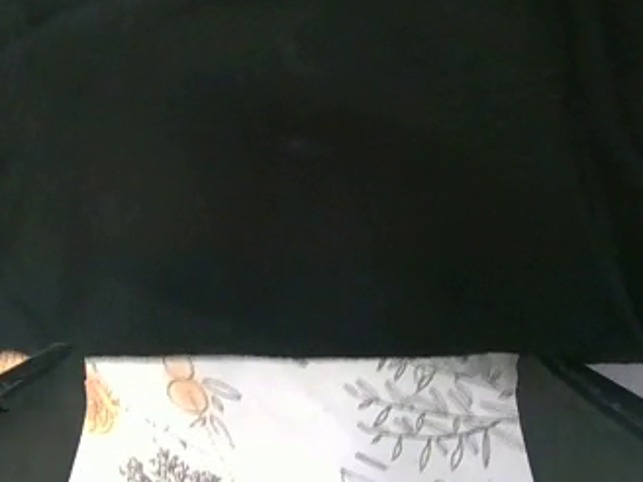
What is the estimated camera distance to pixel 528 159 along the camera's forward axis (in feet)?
0.424

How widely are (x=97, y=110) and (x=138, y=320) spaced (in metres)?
0.051

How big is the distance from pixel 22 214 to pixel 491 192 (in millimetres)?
107

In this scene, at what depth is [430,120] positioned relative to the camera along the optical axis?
0.436ft

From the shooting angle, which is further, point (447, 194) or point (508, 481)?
point (508, 481)

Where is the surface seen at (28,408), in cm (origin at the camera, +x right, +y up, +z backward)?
(-4.5, -2.6, -11.7)

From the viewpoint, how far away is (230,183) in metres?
0.153

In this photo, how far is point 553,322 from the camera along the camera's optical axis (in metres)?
0.139

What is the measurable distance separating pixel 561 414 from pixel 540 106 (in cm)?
5.0

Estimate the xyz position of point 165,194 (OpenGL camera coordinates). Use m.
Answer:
(-0.032, 0.009, -0.158)

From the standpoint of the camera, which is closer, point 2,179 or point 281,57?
point 281,57

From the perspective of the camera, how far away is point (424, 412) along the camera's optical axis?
0.169 meters

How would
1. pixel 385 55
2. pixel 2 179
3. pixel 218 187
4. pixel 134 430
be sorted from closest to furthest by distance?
pixel 385 55
pixel 218 187
pixel 2 179
pixel 134 430

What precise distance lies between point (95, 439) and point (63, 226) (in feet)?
0.283

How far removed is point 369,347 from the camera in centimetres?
16.1

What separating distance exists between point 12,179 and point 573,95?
121 millimetres

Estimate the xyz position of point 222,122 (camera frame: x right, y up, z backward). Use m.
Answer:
(-0.019, 0.023, -0.149)

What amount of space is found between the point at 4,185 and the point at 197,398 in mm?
72

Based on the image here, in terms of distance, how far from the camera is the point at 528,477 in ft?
0.538

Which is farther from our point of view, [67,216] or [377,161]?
[67,216]

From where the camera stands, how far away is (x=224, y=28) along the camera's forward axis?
0.142 meters

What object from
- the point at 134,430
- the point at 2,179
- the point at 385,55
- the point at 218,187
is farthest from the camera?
the point at 134,430

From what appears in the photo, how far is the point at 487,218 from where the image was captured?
5.37 inches
